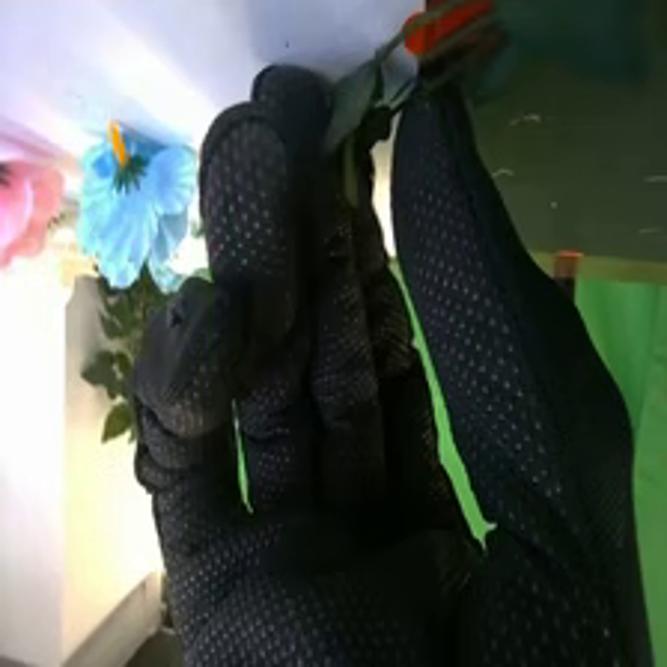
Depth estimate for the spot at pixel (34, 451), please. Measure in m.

2.441 m

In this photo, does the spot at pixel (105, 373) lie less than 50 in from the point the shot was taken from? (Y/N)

N

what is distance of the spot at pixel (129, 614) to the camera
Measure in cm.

315.7 cm

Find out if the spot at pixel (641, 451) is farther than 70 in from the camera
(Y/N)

N

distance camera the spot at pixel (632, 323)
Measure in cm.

113.6 cm

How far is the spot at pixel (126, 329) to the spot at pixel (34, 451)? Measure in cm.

76.5 cm

